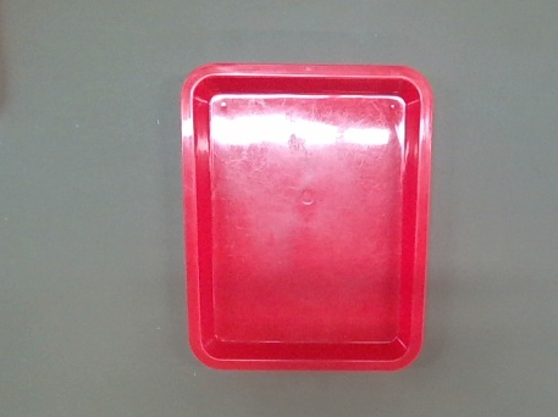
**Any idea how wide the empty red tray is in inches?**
10.4 in.

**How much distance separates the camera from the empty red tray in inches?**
20.1 in.

